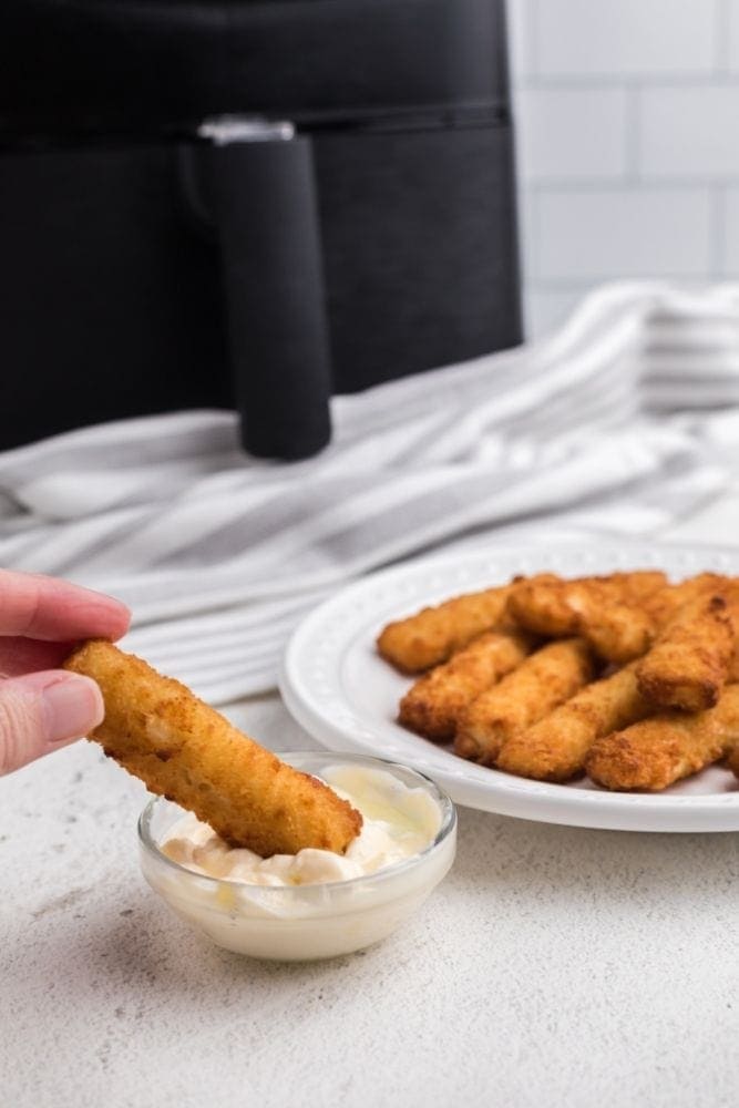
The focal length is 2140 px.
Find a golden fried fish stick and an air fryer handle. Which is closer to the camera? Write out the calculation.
Golden fried fish stick: at (208, 760), depth ~ 60.0 cm
Air fryer handle: at (274, 293), depth ~ 91.4 cm
Comparison: 60.0 < 91.4
Closer: golden fried fish stick
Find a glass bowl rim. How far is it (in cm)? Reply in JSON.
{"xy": [316, 885], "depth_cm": 57.5}
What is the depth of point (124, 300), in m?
0.901
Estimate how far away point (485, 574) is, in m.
0.877
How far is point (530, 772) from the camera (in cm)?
66.8
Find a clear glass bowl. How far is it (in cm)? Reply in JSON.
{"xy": [300, 905], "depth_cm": 57.8}
